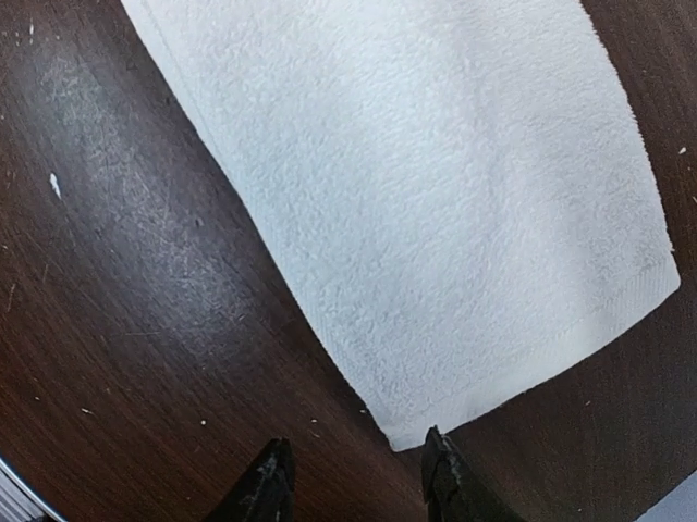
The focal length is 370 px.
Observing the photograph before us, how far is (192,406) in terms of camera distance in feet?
0.390

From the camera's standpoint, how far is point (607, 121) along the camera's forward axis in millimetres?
98

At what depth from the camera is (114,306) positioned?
0.108m

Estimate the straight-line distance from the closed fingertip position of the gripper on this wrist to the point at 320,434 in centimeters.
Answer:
3.6

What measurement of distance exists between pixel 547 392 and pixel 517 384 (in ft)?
0.052

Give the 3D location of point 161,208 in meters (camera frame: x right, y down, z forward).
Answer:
(-0.058, -0.015, 0.101)

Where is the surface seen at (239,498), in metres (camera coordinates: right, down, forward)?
(-0.024, 0.049, 0.062)

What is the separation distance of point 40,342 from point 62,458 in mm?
73

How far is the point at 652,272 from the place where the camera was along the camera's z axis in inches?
4.47

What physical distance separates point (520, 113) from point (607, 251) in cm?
5.9

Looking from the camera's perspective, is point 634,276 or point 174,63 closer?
point 174,63

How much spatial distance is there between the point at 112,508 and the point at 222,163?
19.1 cm

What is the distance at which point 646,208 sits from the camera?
10.7cm

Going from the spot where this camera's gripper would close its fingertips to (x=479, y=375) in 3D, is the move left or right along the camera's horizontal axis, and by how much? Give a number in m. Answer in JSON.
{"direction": "right", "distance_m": 0.042}

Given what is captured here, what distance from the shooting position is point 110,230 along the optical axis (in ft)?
0.332

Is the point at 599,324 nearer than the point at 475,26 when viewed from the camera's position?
No

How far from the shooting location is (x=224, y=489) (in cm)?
13.1

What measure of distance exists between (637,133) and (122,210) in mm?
176

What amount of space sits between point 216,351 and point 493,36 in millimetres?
132

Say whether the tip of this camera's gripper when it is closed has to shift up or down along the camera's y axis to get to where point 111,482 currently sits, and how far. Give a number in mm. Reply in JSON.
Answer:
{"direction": "down", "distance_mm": 56}

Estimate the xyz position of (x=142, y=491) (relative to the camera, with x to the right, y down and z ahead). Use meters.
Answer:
(-0.102, 0.111, 0.132)

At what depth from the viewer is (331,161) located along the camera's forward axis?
0.327ft

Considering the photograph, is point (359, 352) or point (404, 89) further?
point (359, 352)

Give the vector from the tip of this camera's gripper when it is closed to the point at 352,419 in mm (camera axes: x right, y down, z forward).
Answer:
(-2, 2, 30)

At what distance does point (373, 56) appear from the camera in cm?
9.2
